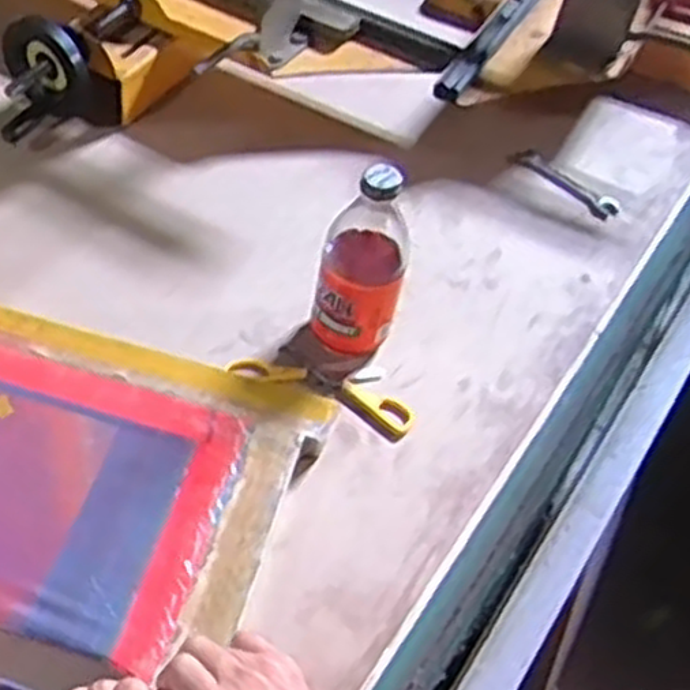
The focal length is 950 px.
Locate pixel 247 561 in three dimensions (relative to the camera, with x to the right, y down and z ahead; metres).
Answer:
(-0.068, 0.150, 0.647)

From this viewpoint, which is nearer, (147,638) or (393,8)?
(147,638)

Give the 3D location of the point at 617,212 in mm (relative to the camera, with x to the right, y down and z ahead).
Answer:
(256, -125, 994)

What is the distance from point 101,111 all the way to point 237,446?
1.402 ft

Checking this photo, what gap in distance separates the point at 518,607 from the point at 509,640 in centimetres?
3.1

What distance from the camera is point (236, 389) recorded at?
28.90 inches

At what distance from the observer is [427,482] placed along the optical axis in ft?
2.447

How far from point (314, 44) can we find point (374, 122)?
97 mm

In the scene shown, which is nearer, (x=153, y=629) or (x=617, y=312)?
(x=153, y=629)

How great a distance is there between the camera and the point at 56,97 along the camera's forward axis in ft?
3.001

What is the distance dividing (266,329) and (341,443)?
0.132m

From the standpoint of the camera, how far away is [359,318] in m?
0.765

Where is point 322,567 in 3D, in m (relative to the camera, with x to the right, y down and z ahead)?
(-0.018, 0.160, 0.678)

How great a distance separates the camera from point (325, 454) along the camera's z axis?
2.444 ft

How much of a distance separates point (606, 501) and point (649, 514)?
4.053 ft

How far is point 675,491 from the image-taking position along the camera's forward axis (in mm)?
1964

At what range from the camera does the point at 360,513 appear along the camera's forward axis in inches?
28.07

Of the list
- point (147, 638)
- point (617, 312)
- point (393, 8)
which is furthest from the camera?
point (393, 8)

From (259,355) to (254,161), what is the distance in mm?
240

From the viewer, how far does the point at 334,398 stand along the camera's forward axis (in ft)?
2.527

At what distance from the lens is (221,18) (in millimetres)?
991

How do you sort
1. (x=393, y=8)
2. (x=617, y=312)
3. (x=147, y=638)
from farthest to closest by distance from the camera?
1. (x=393, y=8)
2. (x=617, y=312)
3. (x=147, y=638)
